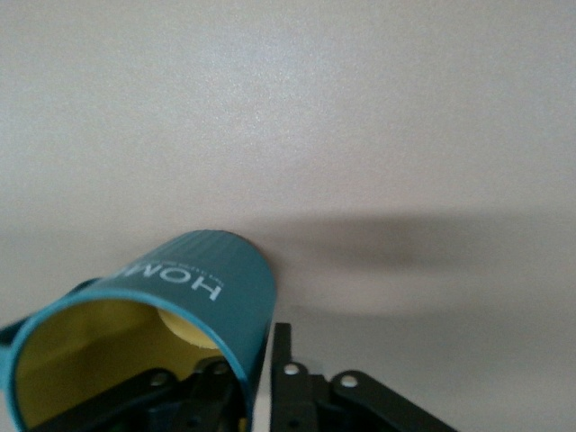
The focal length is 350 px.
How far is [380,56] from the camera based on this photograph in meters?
0.168

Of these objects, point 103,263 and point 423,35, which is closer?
point 423,35

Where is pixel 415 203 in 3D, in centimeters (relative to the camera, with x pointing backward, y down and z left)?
(-17.7, -0.7, -6.4)

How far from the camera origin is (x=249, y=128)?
180 mm

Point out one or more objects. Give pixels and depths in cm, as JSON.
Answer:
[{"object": "cup", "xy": [180, 305], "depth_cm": 11.1}]

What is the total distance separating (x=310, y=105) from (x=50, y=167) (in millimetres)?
150

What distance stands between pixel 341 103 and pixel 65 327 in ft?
0.514

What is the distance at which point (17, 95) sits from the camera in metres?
0.191

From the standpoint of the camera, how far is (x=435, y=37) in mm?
164

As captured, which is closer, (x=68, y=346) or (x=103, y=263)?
(x=68, y=346)

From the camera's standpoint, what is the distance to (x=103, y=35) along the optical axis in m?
0.181

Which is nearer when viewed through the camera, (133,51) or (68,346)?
(68,346)

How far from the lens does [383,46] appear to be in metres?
0.167

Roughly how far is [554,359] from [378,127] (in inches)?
6.00

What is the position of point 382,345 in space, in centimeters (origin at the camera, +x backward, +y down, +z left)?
(-19.0, 7.0, -5.0)

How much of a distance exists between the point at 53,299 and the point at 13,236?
44mm

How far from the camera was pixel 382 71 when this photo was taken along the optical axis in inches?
6.65

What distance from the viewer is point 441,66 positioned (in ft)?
0.544
